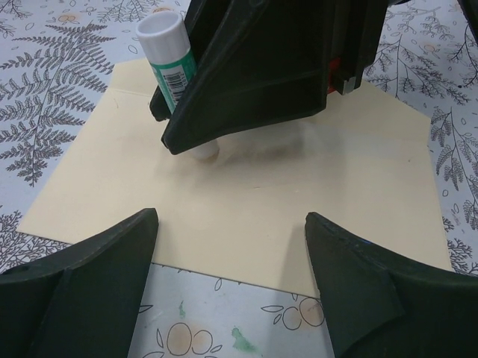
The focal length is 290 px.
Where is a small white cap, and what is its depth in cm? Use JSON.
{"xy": [161, 33], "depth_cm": 11.0}
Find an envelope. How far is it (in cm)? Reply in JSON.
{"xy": [352, 163], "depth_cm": 18.1}
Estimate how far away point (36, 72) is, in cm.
21.0
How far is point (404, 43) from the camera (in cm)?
25.5
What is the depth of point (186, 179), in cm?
16.8
